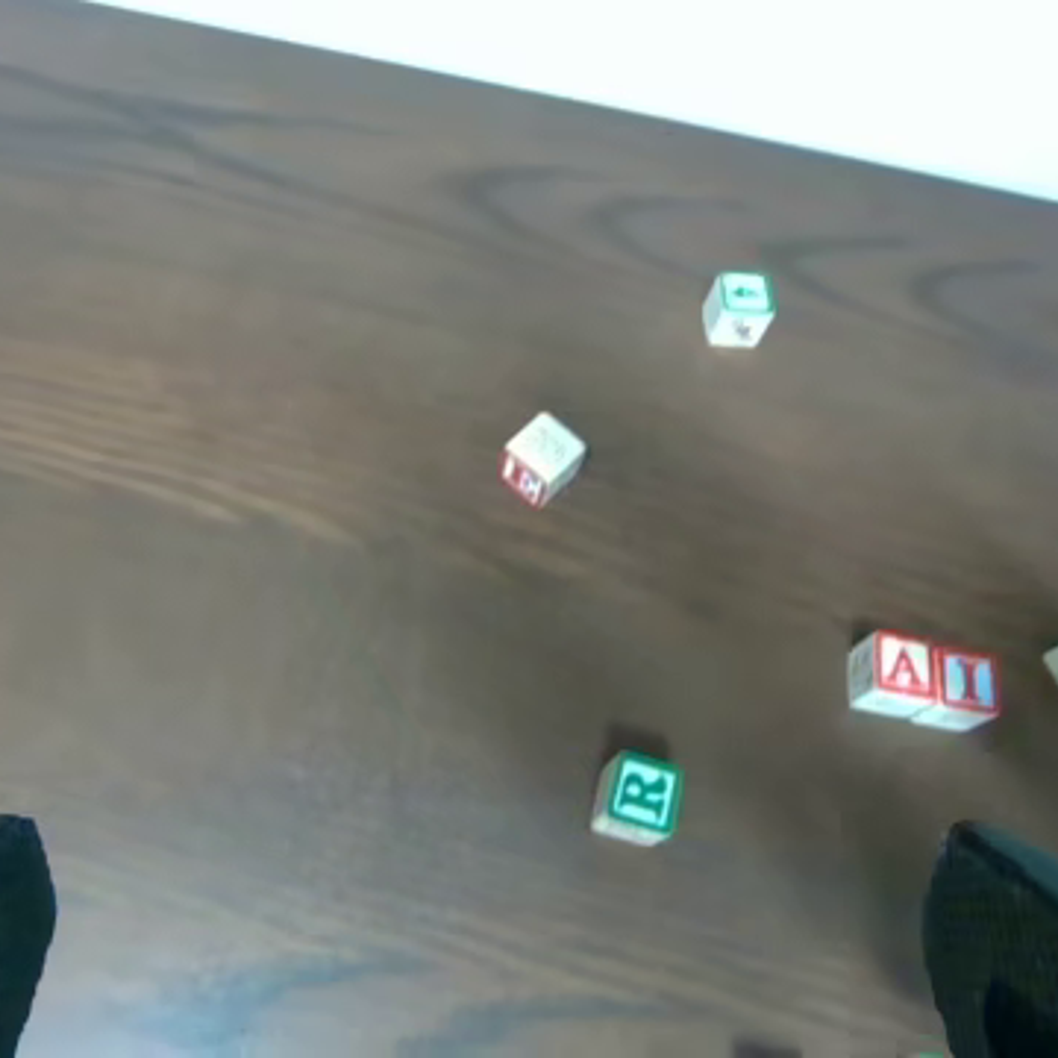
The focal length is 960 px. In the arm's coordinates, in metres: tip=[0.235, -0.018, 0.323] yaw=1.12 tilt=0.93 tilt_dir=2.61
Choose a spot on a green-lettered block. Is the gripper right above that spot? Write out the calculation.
Green-lettered block: at (639, 783)
Spot straight below the gripper: (379, 973)
Offset right in the picture ≈ 0.105 m
Offset up in the picture ≈ 0.075 m
Picture right, in the arm's axes = (cos(yaw), sin(yaw)) = (cos(1.12), sin(1.12)) = (0.436, 0.900)
Picture up, in the arm's axes = (-sin(yaw), cos(yaw)) = (-0.900, 0.436)
Move = offset right × picture right + offset up × picture up = 0.105 × (0.436, 0.900) + 0.075 × (-0.900, 0.436) = (-0.022, 0.127) m
Goal = tip + move = (0.235, -0.018) + (-0.022, 0.127) = (0.213, 0.109) m
Distance to move = √((-0.022)² + 0.127²) = 0.129 m
Lined up (within 0.02 m)? 0.129 ≥ 0.02, so no
